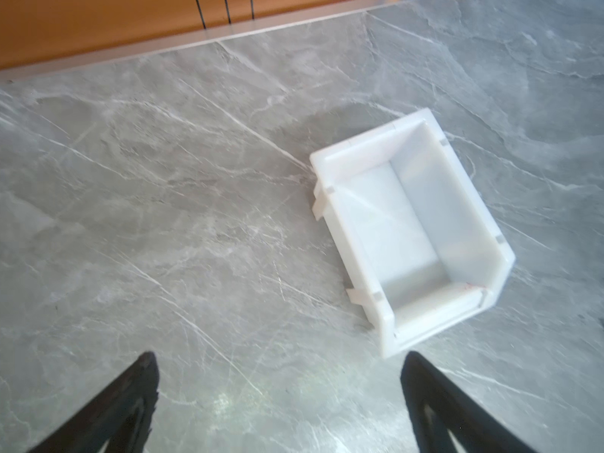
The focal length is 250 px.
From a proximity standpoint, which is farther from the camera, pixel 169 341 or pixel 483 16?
pixel 483 16

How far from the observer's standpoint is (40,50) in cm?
32.2

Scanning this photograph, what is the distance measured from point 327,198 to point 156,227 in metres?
0.20

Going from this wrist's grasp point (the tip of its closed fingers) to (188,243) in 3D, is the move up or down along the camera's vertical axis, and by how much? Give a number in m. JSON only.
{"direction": "up", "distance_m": 0.031}

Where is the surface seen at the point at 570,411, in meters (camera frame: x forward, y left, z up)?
(0.277, -0.263, -0.170)

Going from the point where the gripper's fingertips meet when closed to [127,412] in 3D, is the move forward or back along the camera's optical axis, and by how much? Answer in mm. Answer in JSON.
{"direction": "back", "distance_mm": 24}

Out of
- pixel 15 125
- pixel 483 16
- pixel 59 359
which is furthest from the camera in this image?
pixel 483 16

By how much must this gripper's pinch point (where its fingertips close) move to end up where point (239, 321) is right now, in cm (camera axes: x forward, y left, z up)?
(17.1, 5.8, -4.4)

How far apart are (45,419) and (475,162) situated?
1.748 feet

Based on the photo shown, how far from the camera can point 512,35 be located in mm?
371

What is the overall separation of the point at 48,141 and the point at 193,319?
0.902ft

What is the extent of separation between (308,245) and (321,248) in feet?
0.05

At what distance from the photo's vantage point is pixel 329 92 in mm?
332

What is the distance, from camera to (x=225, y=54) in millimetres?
332

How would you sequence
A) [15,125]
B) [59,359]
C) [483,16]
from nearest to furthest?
[59,359]
[15,125]
[483,16]

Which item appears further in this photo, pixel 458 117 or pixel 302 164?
pixel 458 117

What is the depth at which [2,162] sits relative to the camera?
278 mm

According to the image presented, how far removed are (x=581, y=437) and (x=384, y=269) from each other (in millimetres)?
232

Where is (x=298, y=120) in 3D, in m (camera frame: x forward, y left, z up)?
(0.320, 0.006, 0.125)

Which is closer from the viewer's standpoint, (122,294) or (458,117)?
(122,294)

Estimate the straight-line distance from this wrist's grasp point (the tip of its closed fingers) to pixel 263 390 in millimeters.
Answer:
194

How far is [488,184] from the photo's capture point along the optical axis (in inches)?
12.65

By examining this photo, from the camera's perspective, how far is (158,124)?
30.4cm

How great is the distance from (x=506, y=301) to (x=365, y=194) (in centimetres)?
18.3

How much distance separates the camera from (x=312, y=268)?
28.4 centimetres

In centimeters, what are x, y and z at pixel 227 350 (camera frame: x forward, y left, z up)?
(25.9, 7.8, -11.9)

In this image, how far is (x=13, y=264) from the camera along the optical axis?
257 mm
